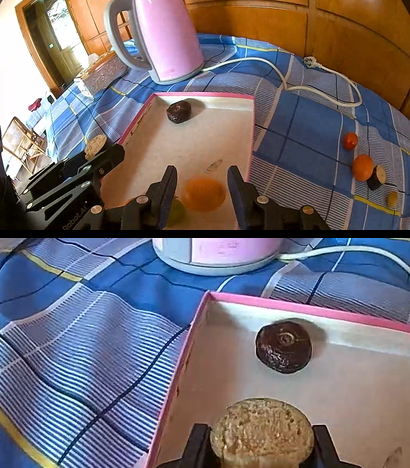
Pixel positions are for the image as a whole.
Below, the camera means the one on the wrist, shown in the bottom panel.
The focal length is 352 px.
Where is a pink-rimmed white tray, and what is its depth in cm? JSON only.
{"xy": [404, 395], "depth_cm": 24.8}
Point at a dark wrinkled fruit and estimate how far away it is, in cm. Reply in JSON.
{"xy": [285, 347], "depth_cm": 24.2}
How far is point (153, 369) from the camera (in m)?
0.24
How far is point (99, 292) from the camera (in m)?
0.30
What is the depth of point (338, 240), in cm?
44.6
